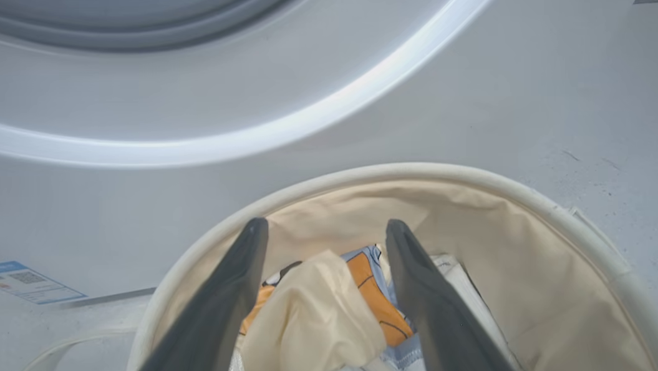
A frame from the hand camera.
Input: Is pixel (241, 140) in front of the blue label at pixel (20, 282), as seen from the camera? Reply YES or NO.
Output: YES.
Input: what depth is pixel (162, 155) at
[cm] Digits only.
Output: 22.6
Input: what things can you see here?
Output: there's a cream basket with clothes or fabric in it, a white front-loading machine, a blue and white label, and two dark gripper fingers.
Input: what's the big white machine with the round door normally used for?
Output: it's normally used for doing laundry.
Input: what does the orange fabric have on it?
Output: it has some dark lines and printed markings on it.
